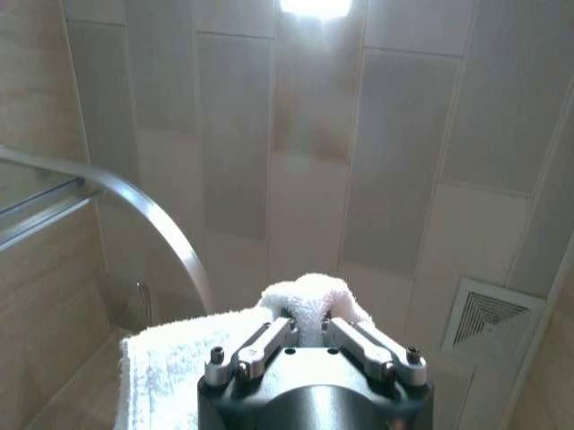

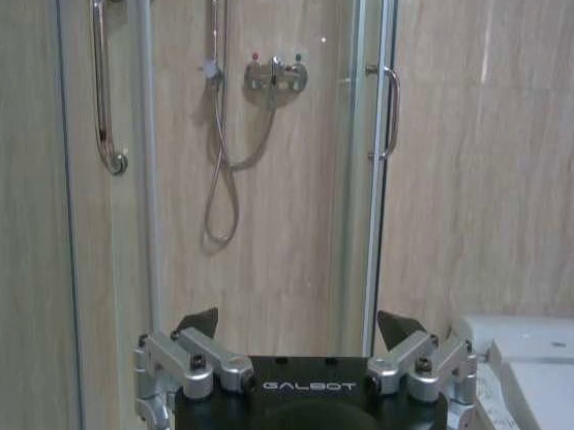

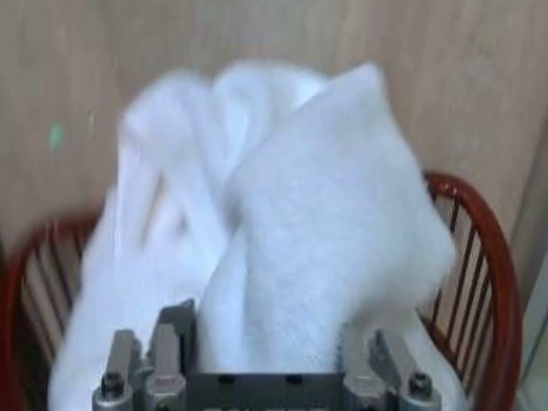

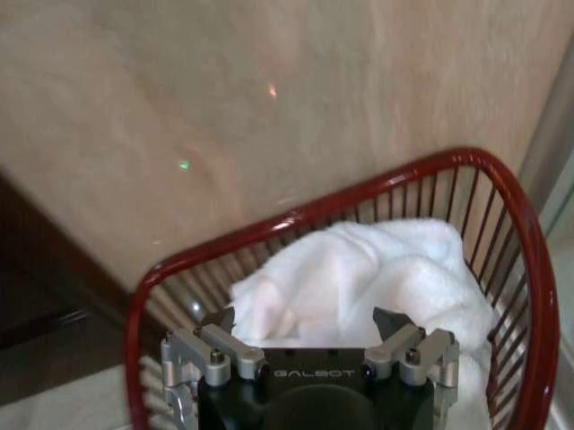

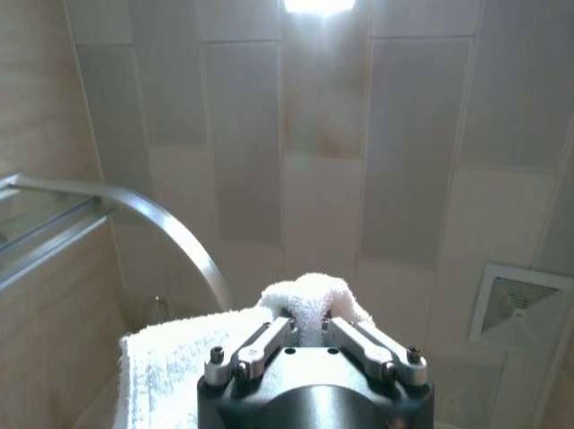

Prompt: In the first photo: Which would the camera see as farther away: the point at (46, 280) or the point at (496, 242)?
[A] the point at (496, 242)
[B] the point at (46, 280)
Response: [B] the point at (46, 280)

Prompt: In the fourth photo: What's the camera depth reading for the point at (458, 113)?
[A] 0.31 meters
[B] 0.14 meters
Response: [A] 0.31 meters

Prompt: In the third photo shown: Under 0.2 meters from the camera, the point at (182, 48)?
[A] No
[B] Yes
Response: [A] No

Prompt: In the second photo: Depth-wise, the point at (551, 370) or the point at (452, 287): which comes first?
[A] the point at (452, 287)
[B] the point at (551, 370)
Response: [B] the point at (551, 370)

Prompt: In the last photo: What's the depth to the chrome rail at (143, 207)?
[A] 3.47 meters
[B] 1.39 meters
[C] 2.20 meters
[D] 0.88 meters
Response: [D] 0.88 meters

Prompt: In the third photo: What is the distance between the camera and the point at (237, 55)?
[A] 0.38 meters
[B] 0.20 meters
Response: [A] 0.38 meters

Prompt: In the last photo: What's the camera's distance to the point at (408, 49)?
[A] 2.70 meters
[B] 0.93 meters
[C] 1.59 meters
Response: [B] 0.93 meters

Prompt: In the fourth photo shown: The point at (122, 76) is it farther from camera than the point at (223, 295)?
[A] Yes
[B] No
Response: [B] No

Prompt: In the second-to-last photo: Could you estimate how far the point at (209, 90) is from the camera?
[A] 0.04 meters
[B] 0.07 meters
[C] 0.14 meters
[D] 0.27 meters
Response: [D] 0.27 meters

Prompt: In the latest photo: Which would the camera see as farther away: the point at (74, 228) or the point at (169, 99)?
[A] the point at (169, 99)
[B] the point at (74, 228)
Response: [A] the point at (169, 99)

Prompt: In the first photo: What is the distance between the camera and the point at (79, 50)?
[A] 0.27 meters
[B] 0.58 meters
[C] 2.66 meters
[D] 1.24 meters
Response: [D] 1.24 meters

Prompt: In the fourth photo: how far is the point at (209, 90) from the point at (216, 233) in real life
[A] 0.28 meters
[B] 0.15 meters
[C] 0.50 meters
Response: [B] 0.15 meters

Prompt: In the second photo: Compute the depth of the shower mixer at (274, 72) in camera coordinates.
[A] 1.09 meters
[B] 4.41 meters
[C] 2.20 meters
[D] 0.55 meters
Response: [A] 1.09 meters

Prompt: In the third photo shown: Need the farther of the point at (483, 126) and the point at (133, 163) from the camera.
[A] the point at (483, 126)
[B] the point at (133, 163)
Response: [A] the point at (483, 126)

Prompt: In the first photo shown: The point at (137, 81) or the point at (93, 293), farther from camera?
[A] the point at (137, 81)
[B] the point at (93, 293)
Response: [B] the point at (93, 293)

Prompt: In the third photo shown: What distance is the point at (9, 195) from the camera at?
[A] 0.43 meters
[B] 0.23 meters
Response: [A] 0.43 meters

